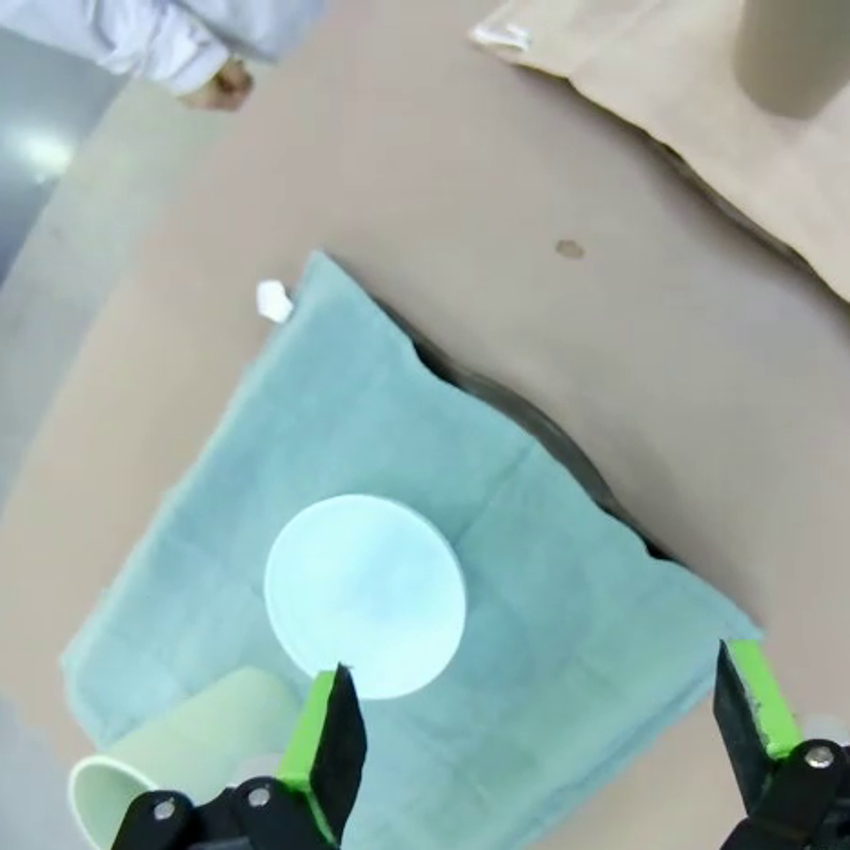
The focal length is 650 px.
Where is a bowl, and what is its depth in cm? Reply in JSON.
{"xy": [362, 596], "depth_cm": 35.3}
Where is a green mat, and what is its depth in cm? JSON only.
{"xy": [507, 543], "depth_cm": 37.5}
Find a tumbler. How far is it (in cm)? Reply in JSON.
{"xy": [182, 761], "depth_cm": 28.4}
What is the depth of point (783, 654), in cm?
37.4
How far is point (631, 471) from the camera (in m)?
0.370
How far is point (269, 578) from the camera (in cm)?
34.7
